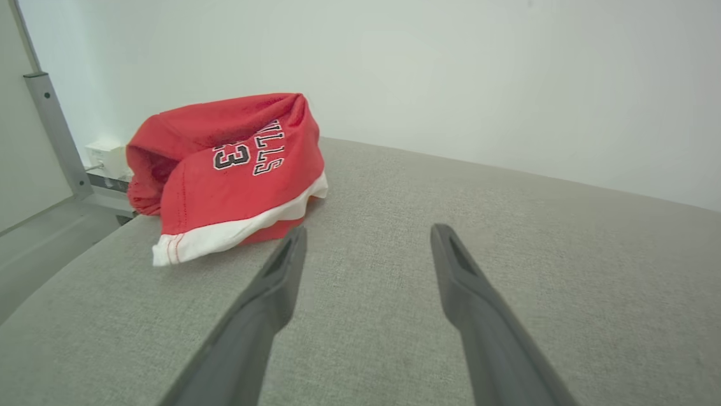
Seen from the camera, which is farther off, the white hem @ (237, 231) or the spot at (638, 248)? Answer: the spot at (638, 248)
